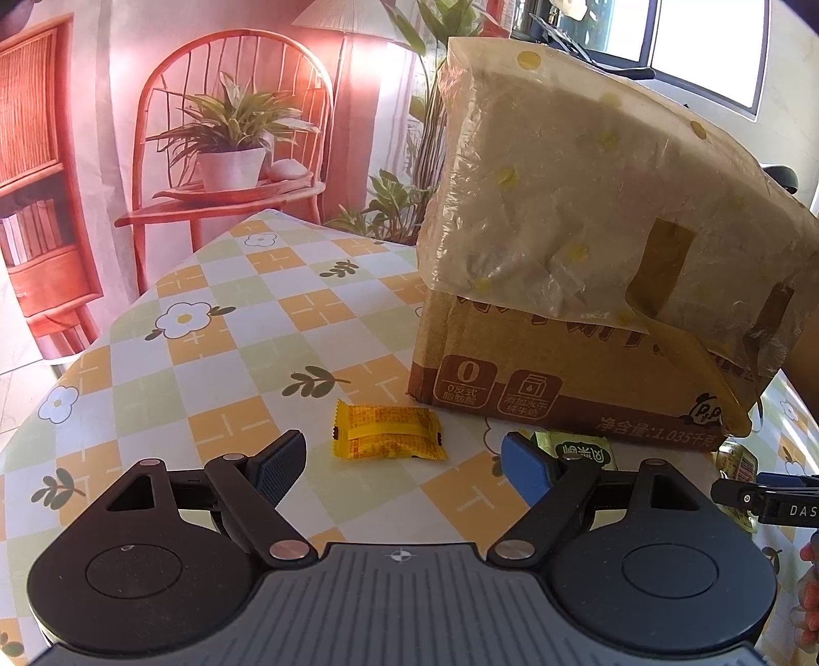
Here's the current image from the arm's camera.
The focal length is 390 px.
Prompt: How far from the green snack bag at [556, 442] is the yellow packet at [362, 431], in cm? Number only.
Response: 13

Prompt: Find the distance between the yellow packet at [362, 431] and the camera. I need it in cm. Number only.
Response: 23

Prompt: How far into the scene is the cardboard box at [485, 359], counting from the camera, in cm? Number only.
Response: 23

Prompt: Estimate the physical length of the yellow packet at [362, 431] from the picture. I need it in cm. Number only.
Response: 7

